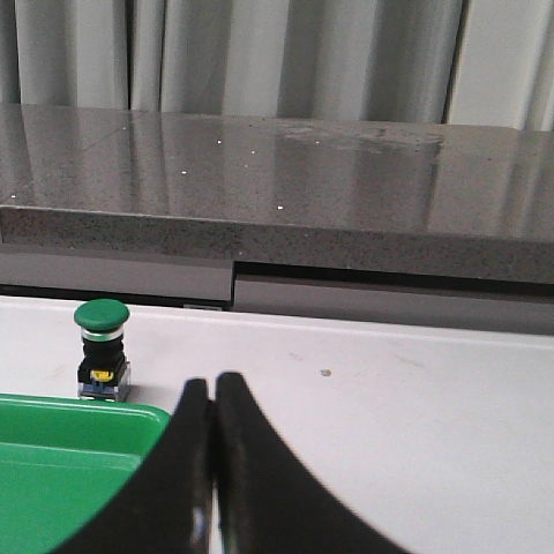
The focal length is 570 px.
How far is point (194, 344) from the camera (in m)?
0.504
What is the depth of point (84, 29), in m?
0.957
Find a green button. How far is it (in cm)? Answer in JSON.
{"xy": [103, 314], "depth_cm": 39.4}
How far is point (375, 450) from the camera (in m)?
0.391
